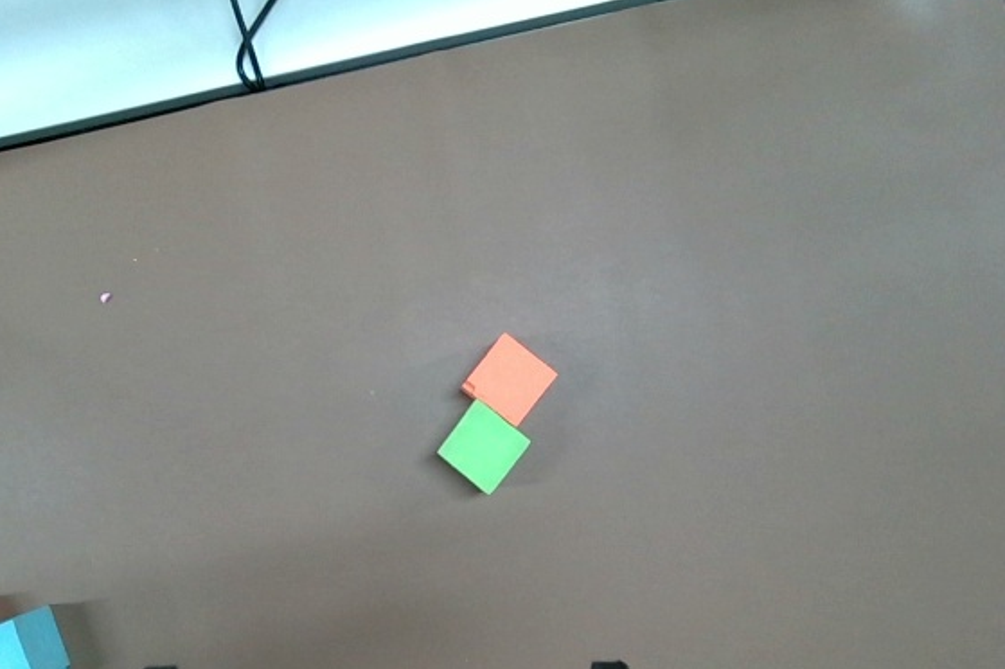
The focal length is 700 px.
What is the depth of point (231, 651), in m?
0.661
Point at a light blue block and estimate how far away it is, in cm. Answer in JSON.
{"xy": [4, 659], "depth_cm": 60.5}
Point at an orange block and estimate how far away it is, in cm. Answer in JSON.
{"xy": [511, 376], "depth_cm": 59.8}
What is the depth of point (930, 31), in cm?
65.5
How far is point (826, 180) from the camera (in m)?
0.656
